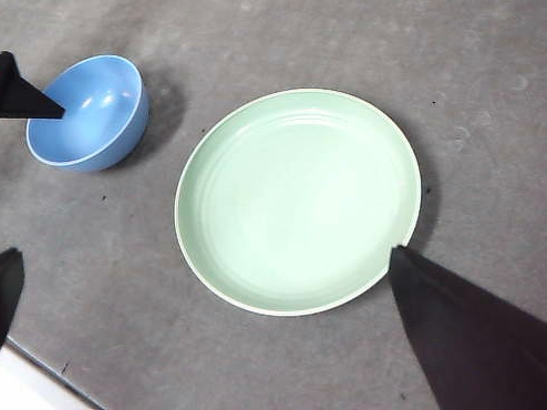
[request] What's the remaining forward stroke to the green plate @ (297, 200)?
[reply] 26.6 centimeters
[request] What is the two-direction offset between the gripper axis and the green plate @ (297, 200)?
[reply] 7.6 centimeters to the right, then 12.3 centimeters down
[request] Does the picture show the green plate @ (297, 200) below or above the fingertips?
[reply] above
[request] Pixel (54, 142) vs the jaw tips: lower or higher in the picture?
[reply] higher
